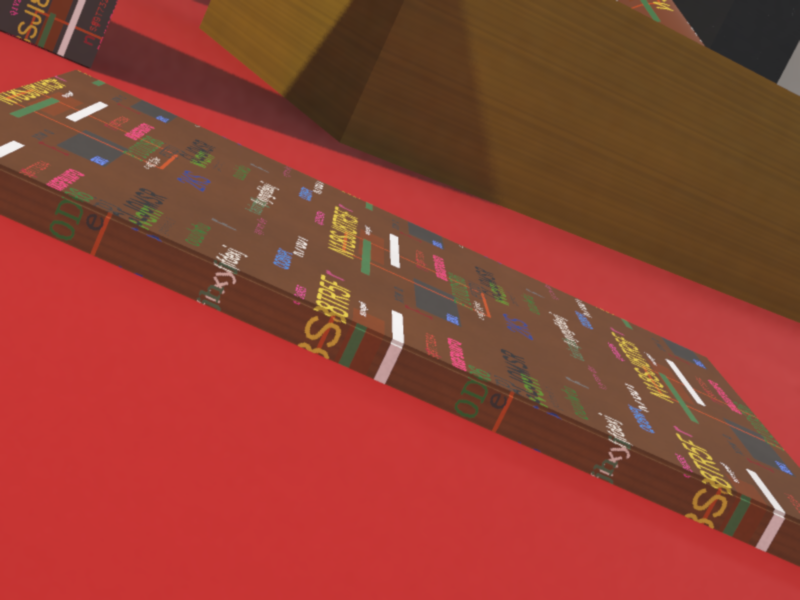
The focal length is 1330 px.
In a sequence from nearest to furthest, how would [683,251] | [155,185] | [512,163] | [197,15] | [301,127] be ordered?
[155,185]
[301,127]
[512,163]
[683,251]
[197,15]

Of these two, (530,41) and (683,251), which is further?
(683,251)

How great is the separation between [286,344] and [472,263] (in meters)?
0.151

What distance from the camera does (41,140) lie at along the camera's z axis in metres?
0.326

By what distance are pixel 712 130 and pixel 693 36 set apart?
14.3cm

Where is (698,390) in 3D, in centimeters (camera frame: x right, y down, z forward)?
(9.1, 2.8, 40.5)

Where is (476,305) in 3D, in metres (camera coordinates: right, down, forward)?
(0.022, 0.002, 0.375)

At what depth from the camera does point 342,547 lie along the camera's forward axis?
0.208 meters

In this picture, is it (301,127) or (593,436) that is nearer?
(593,436)

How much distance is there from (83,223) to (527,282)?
0.195m

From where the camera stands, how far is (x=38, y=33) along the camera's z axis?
1.684 ft

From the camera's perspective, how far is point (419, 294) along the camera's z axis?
35.5 cm

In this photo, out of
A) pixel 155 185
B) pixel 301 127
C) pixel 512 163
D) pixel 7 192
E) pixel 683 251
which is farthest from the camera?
pixel 683 251

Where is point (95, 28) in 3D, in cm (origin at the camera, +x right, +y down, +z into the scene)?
(-11.8, -10.5, 51.6)

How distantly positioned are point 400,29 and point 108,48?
0.139 metres

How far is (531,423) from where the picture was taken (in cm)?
30.3

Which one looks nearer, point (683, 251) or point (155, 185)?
point (155, 185)

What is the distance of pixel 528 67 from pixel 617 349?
11.71 inches

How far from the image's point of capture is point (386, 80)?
0.646 m

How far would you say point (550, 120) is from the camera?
692 millimetres

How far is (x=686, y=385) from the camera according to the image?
0.404 m

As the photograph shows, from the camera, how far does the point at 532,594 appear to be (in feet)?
0.736

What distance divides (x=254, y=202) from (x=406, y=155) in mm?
302
